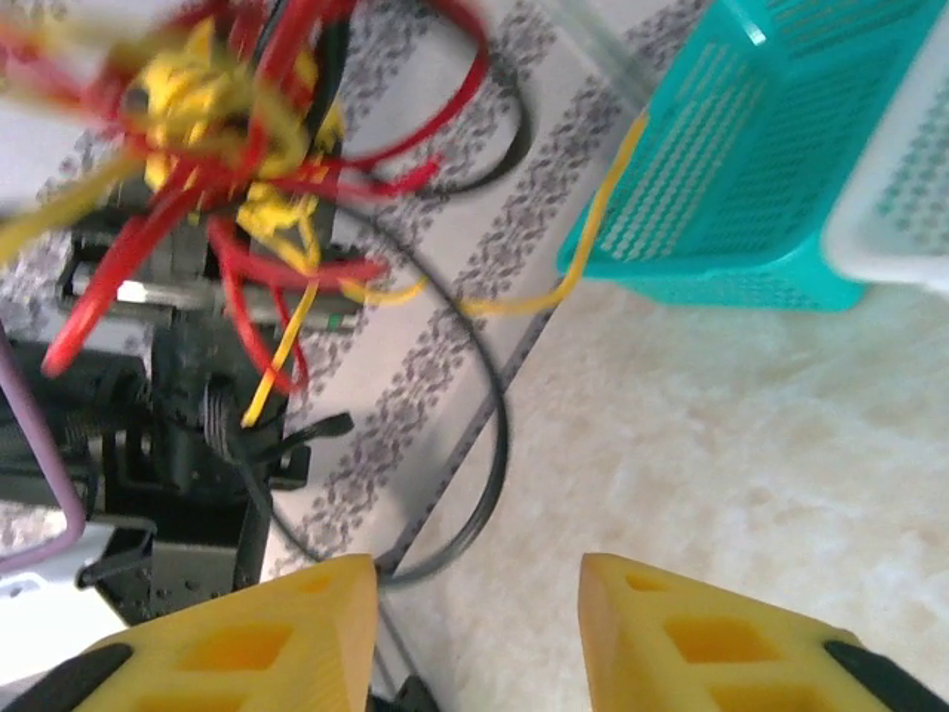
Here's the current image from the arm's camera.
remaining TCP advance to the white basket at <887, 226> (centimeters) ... 23.4
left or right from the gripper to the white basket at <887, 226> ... right
